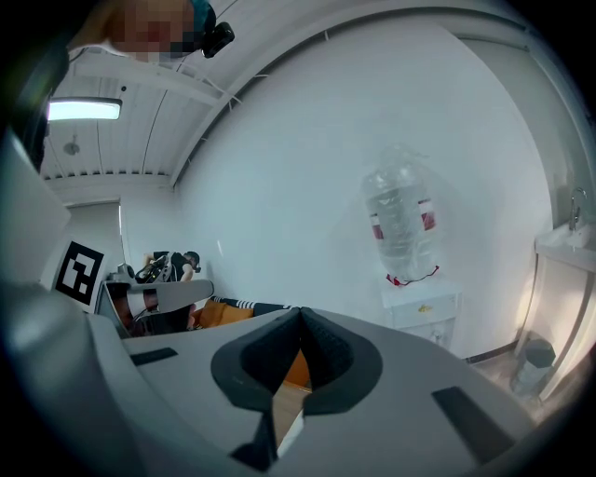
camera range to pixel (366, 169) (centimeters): 65.7
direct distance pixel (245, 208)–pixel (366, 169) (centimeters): 97.3
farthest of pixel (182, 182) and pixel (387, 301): pixel (182, 182)
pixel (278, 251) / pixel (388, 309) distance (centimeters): 78.5
